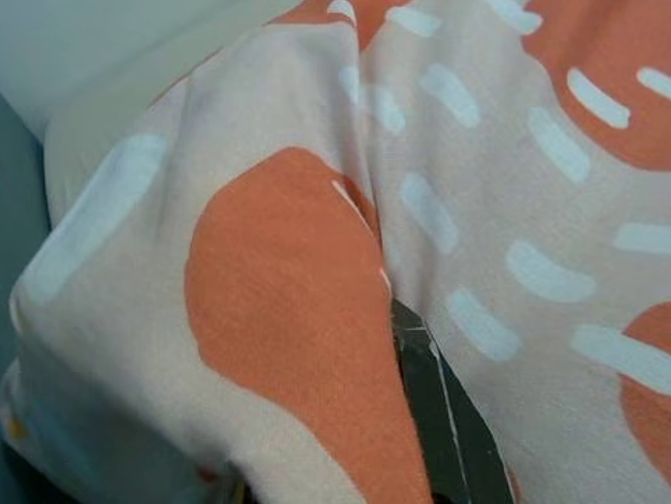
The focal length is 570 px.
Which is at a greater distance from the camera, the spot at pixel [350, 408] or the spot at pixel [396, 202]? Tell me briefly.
the spot at pixel [396, 202]
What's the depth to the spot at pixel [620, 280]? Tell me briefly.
Estimated at 9.1 cm.
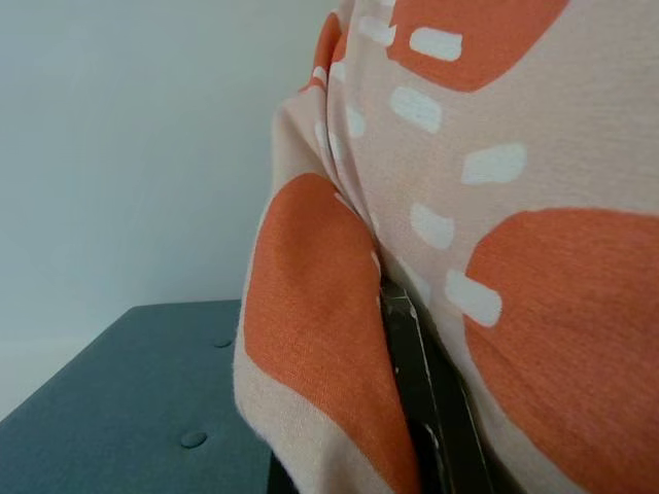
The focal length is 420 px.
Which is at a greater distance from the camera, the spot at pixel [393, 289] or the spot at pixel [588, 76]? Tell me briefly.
the spot at pixel [393, 289]
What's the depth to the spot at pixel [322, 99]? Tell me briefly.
Estimated at 12.9 cm.
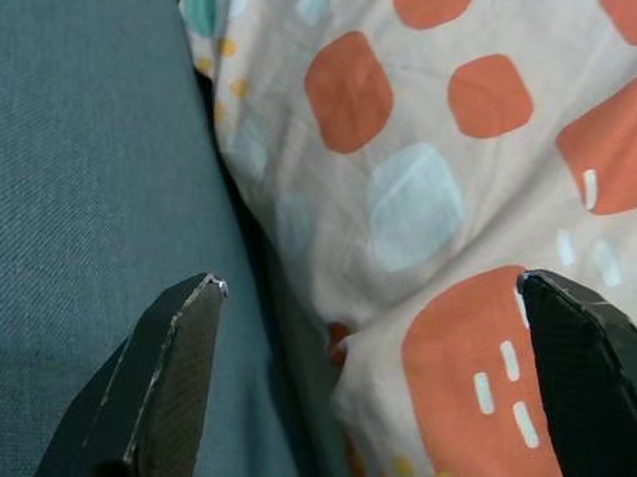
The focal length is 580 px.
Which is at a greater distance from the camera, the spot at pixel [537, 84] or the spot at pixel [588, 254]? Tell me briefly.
the spot at pixel [537, 84]
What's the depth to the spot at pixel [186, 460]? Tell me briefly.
Estimated at 8.9 cm.
